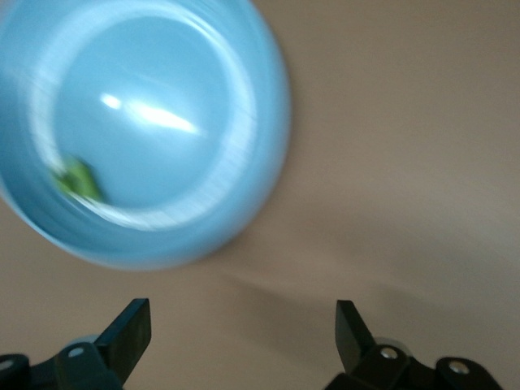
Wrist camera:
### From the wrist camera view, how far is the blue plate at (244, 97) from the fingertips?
Distance is 5.1 inches.

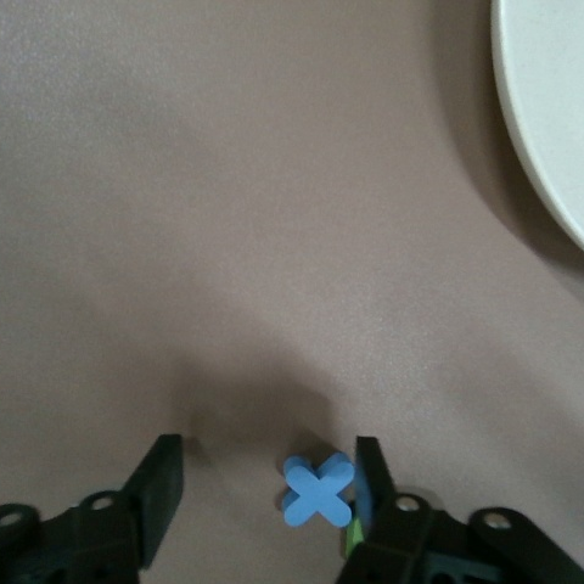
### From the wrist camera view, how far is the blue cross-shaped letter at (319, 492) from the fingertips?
Distance is 0.7 inches.

